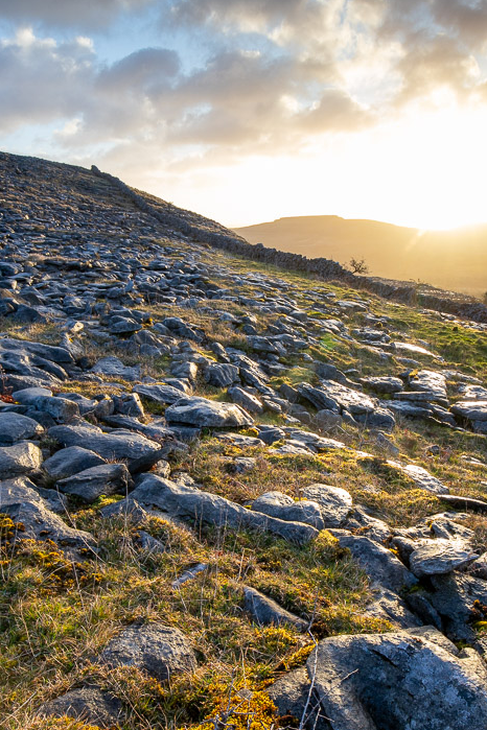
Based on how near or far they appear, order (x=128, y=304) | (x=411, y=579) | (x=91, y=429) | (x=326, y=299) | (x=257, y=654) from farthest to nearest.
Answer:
(x=326, y=299)
(x=128, y=304)
(x=91, y=429)
(x=411, y=579)
(x=257, y=654)

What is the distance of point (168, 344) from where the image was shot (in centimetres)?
1168

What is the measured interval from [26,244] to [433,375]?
14711 mm

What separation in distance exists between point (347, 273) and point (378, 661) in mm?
30320

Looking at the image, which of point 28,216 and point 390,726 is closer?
point 390,726

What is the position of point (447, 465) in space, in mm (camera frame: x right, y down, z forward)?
(3795, 1880, 8929)

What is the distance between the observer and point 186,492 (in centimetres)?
577

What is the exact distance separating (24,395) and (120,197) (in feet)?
120

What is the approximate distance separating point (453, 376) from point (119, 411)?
1077 centimetres

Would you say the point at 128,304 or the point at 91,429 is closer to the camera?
the point at 91,429

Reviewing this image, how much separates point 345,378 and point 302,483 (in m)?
6.56

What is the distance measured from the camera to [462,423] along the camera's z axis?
37.8 ft

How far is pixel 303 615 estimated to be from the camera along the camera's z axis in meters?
4.19

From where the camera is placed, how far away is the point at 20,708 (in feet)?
10.1

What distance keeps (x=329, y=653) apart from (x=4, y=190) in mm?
31667

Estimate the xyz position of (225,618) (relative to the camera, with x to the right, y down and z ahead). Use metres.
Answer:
(-0.14, 2.09, 3.97)

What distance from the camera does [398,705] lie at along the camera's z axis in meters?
3.06

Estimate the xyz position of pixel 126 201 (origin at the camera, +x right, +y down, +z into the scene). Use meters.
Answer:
(-8.81, -12.42, 40.45)

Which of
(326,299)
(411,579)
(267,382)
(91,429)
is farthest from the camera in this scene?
(326,299)

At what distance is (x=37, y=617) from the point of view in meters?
3.84

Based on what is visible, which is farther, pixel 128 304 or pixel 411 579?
pixel 128 304

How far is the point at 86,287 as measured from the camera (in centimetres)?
1511

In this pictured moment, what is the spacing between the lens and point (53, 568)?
4405 millimetres
